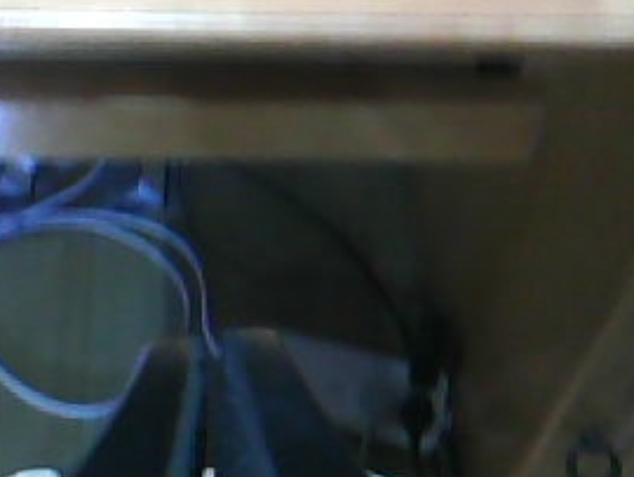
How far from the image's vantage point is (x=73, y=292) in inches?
53.31

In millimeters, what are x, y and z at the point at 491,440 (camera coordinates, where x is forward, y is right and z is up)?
(1127, 161, -186)

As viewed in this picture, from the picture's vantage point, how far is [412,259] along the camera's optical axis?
1.44 meters

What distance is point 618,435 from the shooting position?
97.1cm

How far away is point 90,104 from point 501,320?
589 millimetres

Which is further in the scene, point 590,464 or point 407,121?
point 590,464

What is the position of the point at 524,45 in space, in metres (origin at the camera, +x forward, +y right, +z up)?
(0.566, 0.100, 0.093)

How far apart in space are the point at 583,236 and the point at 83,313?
0.66 metres

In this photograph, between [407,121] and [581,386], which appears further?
[581,386]

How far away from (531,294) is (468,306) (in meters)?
0.22

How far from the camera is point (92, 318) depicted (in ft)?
4.39

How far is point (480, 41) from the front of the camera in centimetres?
56.0

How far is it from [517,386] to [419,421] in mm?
229

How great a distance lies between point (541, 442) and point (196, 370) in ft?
2.99

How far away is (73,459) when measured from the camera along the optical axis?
123.3 cm

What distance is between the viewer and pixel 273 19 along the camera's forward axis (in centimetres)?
54.6

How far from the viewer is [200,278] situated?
1.39m

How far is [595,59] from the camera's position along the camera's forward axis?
581 mm

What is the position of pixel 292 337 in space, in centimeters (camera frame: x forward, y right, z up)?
(133.5, -2.8, -11.1)

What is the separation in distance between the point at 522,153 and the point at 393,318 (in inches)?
29.50
